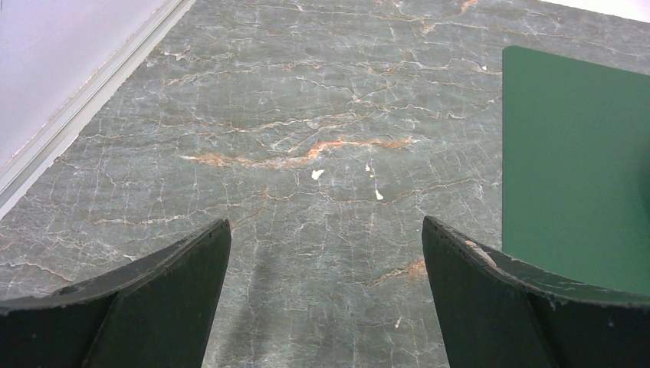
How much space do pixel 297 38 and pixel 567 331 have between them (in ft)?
1.066

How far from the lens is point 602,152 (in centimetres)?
27.2

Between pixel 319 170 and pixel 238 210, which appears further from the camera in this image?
pixel 319 170

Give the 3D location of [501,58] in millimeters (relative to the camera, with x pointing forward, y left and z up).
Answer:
(330, -172, 127)

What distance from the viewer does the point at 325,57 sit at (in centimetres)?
31.3

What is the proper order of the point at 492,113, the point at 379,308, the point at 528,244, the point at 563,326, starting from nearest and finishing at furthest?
the point at 563,326 < the point at 379,308 < the point at 528,244 < the point at 492,113

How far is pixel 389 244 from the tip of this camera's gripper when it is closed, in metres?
0.083

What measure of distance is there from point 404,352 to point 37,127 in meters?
0.337

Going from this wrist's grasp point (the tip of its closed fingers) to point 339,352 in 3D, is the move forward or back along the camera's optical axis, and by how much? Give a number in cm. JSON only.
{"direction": "forward", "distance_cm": 3.4}

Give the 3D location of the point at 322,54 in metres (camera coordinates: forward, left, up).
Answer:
(0.315, 0.008, 0.124)

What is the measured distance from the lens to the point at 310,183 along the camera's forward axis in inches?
9.44

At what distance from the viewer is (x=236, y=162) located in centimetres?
24.5

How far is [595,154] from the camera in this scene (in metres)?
0.270

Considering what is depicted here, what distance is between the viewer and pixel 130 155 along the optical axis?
0.243m

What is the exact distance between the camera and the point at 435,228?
13.2 cm

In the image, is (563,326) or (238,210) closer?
(563,326)

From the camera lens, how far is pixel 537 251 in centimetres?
22.2

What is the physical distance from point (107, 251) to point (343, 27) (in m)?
0.288

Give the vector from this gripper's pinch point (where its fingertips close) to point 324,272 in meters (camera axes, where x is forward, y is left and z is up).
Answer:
(0.057, 0.002, -0.036)

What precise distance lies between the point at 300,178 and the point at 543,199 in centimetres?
18.0

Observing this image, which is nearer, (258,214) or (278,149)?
(258,214)

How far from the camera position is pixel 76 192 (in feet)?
0.736

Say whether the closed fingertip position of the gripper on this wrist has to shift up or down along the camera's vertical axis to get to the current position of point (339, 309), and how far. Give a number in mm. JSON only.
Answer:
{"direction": "down", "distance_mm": 55}

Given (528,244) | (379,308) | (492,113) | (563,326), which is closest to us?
(563,326)

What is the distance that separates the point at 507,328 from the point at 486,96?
0.266 metres

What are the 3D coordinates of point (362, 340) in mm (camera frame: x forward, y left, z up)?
(187, -18, -88)

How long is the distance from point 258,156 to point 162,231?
0.084 m
